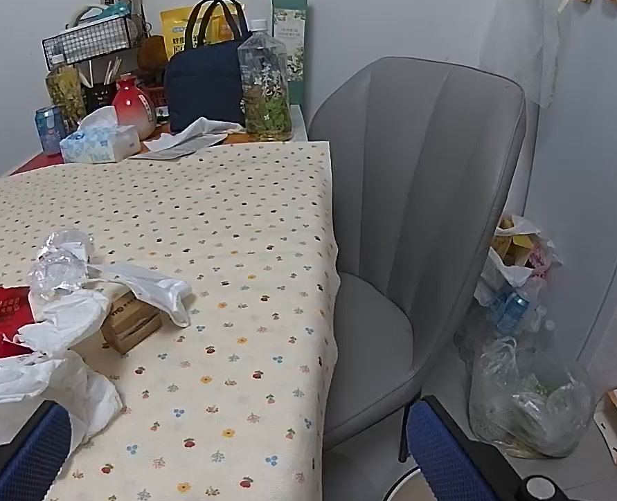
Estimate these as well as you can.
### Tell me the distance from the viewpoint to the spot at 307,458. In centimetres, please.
24.8 cm

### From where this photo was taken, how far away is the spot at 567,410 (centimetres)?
82.1 cm

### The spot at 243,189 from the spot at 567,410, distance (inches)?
34.5 in

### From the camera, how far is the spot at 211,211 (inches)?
20.6 in

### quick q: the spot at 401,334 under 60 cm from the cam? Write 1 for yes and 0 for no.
0

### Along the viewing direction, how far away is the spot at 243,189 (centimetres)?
58.2 cm

